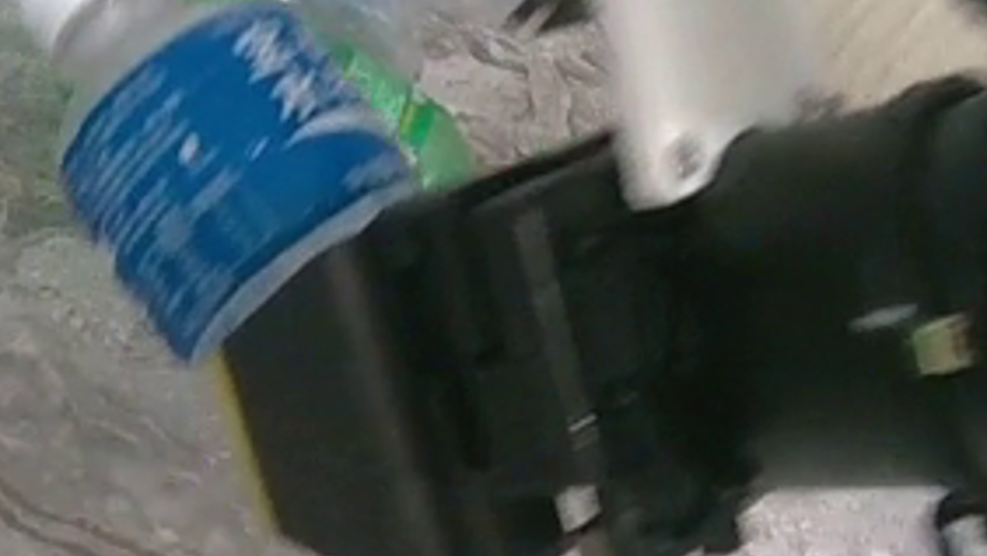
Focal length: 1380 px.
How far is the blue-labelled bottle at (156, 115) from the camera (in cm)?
26.8
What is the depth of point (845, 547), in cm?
46.6
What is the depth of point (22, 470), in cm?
35.2
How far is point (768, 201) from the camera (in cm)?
19.0
